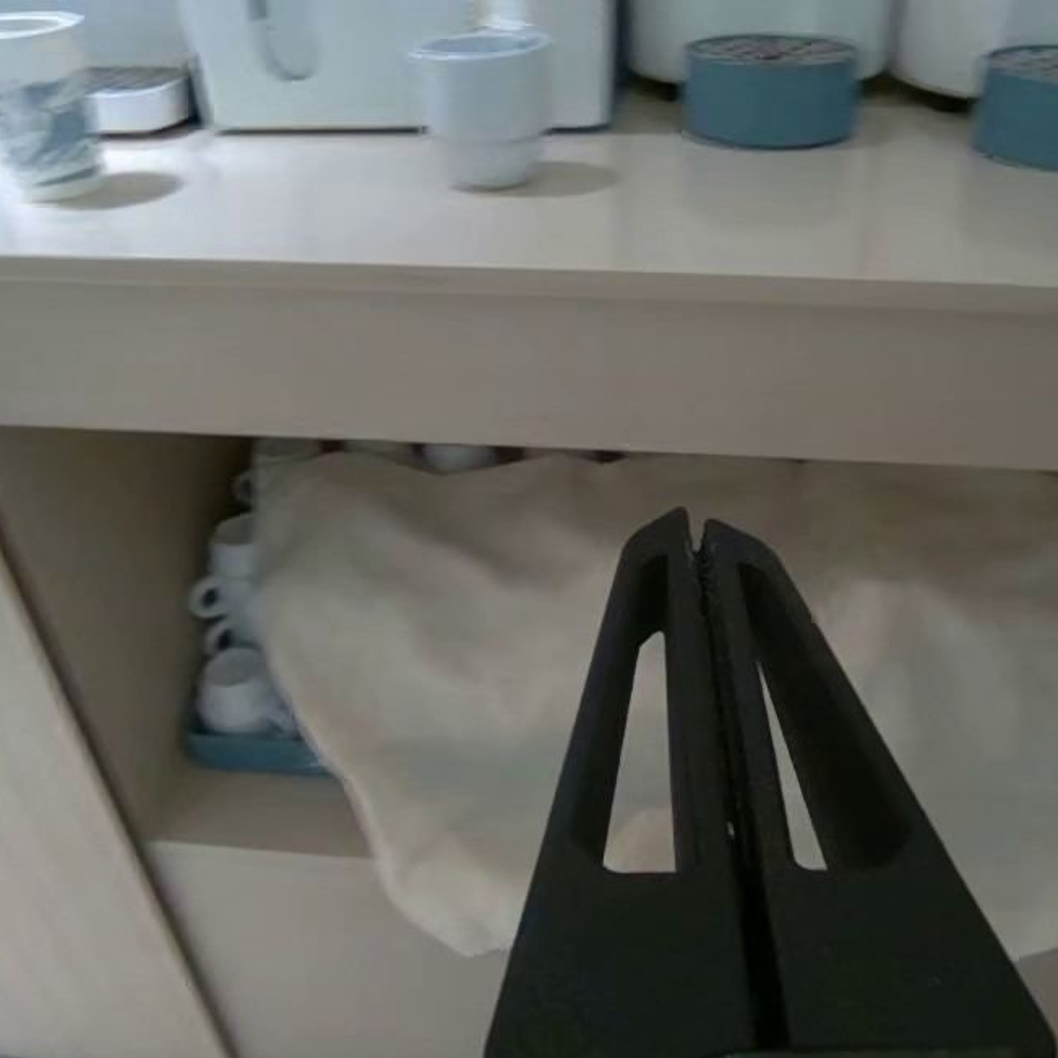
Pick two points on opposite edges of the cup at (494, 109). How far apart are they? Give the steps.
Actual span ~ 7.4 cm
Endpoints: (422, 109), (550, 109)
Span in pixels = 550 - 422 = 128 px
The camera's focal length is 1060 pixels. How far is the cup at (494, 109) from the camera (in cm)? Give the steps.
Distance = focal length * actual span / span in pixels = 1060 * 7.4 / 128 = 61.3 cm
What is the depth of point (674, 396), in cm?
57.0
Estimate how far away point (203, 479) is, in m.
0.937
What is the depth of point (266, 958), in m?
0.961
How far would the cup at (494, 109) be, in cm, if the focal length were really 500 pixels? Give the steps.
Distance = focal length * actual span / span in pixels = 500 * 7.4 / 128 = 28.9 cm
